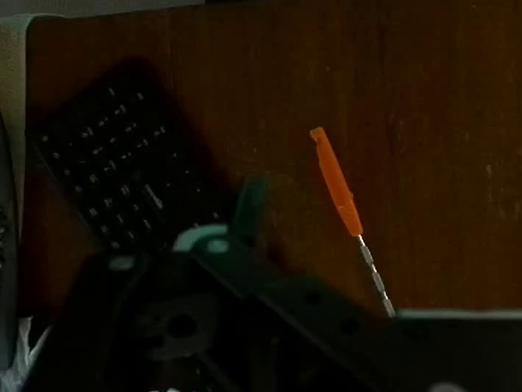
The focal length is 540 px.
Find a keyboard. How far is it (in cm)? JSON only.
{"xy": [125, 156], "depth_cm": 50.3}
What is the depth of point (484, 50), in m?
0.466
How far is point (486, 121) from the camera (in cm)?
47.0
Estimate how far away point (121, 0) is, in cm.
130.0
